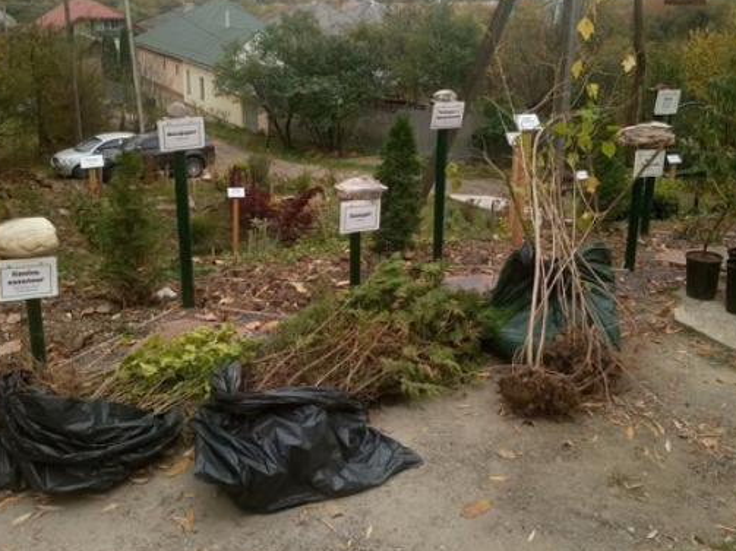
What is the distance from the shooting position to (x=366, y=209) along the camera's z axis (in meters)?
4.52

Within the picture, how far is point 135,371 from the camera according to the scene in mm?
3635

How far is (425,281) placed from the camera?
4.43 meters

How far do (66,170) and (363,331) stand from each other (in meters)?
14.9

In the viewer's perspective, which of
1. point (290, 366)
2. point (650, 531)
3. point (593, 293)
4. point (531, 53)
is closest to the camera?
point (650, 531)

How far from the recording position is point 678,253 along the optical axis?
6.36 meters

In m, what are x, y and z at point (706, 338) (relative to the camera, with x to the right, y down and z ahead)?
(2.01, 0.37, 4.65)

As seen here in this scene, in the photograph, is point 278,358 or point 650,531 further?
point 278,358

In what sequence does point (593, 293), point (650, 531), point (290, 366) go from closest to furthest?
point (650, 531) < point (290, 366) < point (593, 293)

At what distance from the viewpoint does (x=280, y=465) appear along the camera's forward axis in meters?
2.98

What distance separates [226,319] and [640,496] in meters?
2.63

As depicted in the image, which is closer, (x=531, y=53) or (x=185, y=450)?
(x=185, y=450)

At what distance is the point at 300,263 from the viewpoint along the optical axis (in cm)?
622

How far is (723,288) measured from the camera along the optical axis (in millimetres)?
5428

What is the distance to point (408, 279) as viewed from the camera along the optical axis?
4.37 meters

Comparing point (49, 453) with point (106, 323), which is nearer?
point (49, 453)

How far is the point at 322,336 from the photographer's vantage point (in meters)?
3.82

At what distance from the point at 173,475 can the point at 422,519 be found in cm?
103

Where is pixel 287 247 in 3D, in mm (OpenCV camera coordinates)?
(-827, -286, 8120)

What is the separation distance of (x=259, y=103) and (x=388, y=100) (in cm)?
410

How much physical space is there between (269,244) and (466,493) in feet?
16.5

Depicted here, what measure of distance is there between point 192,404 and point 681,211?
6342 mm

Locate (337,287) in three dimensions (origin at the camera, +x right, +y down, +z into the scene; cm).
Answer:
(-21, 8, 548)
